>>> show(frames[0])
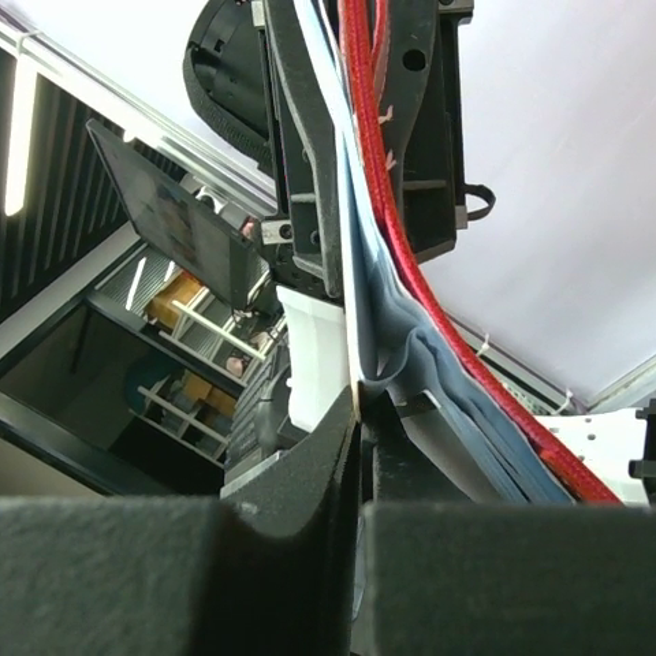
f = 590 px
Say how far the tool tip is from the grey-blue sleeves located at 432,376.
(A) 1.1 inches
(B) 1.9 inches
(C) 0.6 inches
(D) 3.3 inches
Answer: (A)
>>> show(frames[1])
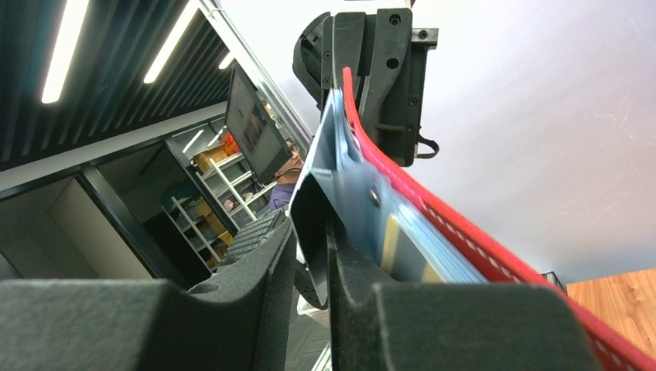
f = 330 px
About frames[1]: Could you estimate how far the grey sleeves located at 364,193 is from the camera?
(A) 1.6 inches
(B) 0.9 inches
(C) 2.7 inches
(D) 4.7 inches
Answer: (D)
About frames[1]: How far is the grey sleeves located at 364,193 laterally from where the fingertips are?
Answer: 0.8 inches right
